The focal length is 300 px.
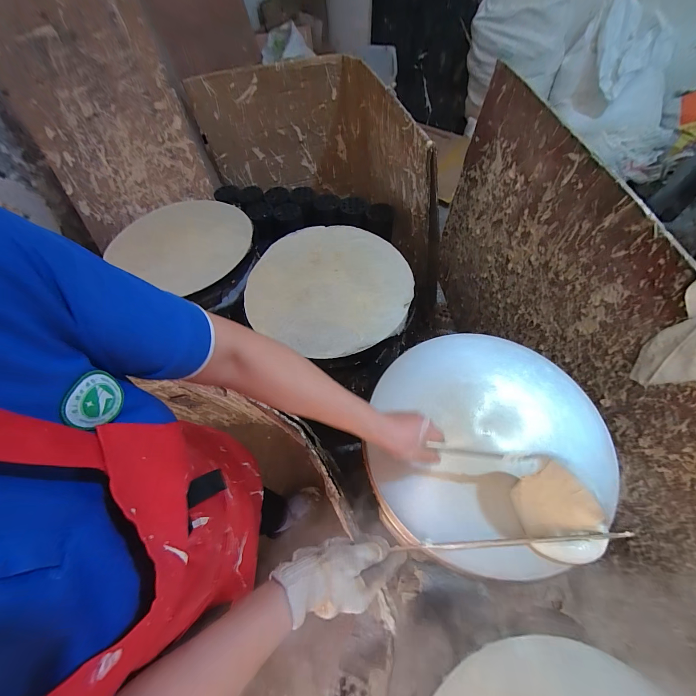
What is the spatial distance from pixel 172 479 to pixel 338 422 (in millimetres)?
187

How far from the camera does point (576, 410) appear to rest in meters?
0.489

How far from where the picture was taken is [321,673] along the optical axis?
982 millimetres

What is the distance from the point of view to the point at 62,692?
0.174m

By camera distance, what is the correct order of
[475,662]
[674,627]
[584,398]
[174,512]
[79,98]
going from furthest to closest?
[79,98] > [674,627] > [584,398] > [475,662] > [174,512]

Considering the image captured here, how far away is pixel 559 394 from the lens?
0.509 metres

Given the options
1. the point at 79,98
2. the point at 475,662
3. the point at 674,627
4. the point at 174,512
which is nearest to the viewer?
the point at 174,512

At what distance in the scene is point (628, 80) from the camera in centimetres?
167.2

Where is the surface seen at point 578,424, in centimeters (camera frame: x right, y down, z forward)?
(36.7, 12.2, 47.8)

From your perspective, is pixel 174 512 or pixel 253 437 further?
pixel 253 437

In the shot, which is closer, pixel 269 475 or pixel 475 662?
pixel 475 662

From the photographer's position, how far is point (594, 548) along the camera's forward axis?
0.401 m

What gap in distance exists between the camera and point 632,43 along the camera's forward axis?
170.8cm

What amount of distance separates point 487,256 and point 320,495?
1145mm

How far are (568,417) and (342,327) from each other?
42.9cm

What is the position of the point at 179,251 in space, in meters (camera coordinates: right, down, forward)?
(-0.423, -0.243, 0.753)

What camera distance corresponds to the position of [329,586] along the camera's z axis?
340mm

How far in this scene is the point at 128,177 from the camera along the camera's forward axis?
126.1 cm

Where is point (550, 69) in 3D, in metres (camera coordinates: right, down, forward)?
(1.256, -1.731, 1.862)

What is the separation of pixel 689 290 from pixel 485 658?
60.2 cm

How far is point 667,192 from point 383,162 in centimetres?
198.9

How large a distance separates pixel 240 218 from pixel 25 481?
787mm
